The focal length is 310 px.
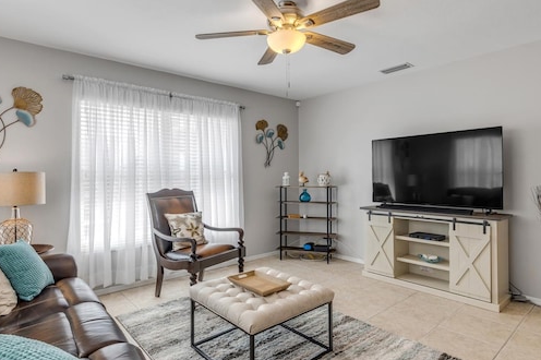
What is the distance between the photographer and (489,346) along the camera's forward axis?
238 centimetres

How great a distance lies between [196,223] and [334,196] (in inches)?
92.2

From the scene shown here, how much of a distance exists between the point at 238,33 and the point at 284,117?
3.04 metres

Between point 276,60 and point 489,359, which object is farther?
point 276,60

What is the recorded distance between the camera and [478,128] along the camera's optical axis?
3.46 meters

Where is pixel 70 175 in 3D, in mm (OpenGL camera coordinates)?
(-2075, 52, -3200)

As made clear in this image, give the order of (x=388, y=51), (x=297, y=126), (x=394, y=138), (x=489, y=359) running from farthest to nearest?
(x=297, y=126) → (x=394, y=138) → (x=388, y=51) → (x=489, y=359)

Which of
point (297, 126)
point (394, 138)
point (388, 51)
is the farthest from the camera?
point (297, 126)

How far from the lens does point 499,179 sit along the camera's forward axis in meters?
3.13

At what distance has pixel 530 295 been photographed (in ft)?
10.5

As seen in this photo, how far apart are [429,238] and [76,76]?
4151mm

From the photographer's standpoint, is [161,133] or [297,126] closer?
[161,133]

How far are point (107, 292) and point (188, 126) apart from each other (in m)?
2.15

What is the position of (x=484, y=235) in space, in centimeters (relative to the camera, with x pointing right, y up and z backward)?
(204, -53, -305)

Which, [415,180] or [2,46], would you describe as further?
[415,180]

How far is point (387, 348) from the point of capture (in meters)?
2.31

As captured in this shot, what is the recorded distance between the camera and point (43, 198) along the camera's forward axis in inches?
105

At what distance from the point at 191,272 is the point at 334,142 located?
299cm

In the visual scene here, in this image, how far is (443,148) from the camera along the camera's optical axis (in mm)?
3521

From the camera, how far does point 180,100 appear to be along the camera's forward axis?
12.9 ft

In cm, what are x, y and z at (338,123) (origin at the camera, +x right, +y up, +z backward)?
(104, 87, -486)

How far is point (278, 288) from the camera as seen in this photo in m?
2.22

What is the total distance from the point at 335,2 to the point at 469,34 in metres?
1.47
